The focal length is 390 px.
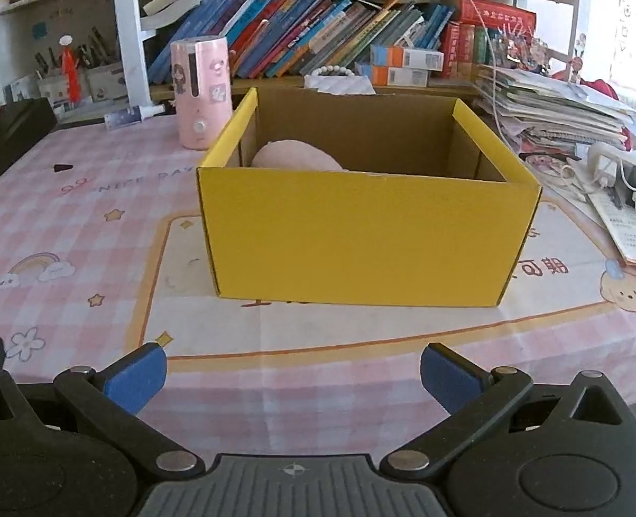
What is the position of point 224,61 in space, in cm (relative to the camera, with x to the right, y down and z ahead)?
(-12.8, -27.8, 49.7)

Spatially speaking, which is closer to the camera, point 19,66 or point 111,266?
point 111,266

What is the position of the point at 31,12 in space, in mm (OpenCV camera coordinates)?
(-768, -674, 704)

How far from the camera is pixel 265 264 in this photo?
11.30 inches

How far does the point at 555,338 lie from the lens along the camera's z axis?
291 millimetres

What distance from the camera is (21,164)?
1.775 feet

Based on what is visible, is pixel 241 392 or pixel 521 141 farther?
pixel 521 141

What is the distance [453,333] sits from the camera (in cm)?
29.7

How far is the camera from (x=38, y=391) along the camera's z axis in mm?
70

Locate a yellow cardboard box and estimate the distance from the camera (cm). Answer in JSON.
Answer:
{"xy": [367, 234], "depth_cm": 26.8}

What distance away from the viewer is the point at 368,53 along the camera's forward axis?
740 millimetres

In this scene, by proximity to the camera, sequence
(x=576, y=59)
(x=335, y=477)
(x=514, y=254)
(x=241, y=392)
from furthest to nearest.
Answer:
1. (x=576, y=59)
2. (x=514, y=254)
3. (x=241, y=392)
4. (x=335, y=477)

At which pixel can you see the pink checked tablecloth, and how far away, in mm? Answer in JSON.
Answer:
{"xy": [63, 229], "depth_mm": 388}

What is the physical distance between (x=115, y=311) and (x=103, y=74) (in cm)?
73.4

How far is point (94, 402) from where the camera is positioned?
0.068 meters

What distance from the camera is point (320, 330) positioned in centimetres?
29.6

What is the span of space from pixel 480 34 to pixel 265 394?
0.899m

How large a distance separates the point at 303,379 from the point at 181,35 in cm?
72.9

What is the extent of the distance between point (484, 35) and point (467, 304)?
0.765 metres

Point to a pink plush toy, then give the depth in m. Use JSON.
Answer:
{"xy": [295, 158], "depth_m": 0.369}
